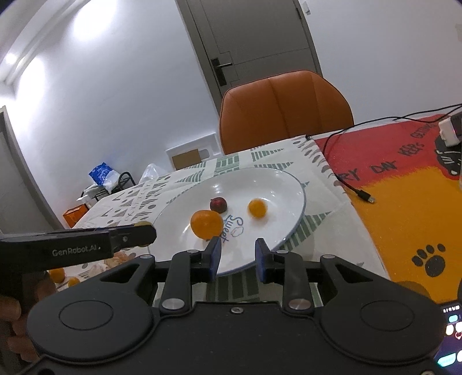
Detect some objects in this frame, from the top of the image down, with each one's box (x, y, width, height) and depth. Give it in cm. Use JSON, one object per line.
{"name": "gray door", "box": [187, 0, 132, 95], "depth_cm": 136.1}
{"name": "brown leather chair", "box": [219, 70, 134, 84], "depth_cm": 73.0}
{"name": "black USB cable", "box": [322, 103, 140, 100], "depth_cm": 25.5}
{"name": "blue plastic packet", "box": [89, 162, 24, 24], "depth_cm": 174.7}
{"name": "white plastic bag", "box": [139, 163, 20, 21], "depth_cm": 171.0}
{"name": "white oval plate", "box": [149, 168, 157, 107], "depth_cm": 27.8}
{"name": "white plastic bag", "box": [103, 170, 17, 24], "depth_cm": 177.5}
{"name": "dark red fruit", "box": [210, 197, 18, 17], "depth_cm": 31.9}
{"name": "orange fruit", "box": [248, 198, 19, 21], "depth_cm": 27.8}
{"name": "orange box", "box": [63, 204, 26, 24], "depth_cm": 206.5}
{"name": "orange fruit", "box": [190, 210, 34, 30], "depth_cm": 26.4}

